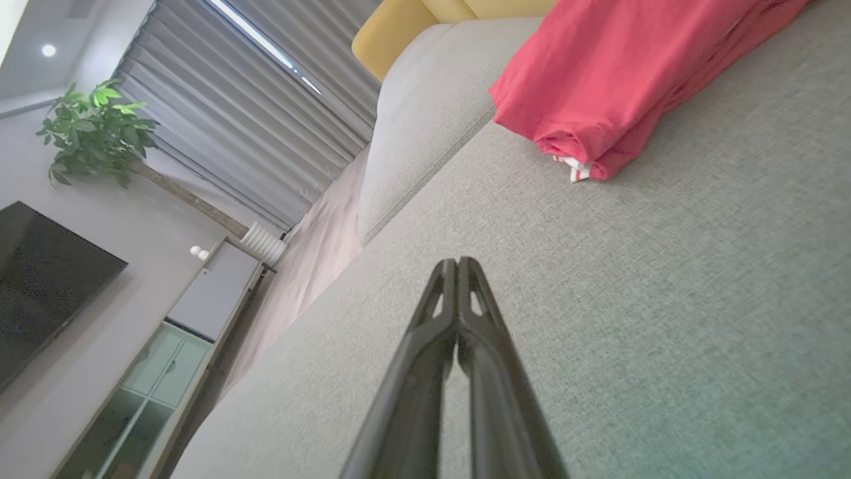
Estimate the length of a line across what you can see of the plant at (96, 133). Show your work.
Physical size: about 68.5 cm
Endpoints: (95, 175), (98, 84)
Size in the image = sqrt((98 - 95)^2 + (175 - 84)^2) = 91 px
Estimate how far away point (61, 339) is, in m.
1.904
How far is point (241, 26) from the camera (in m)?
3.067
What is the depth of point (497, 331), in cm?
7.6
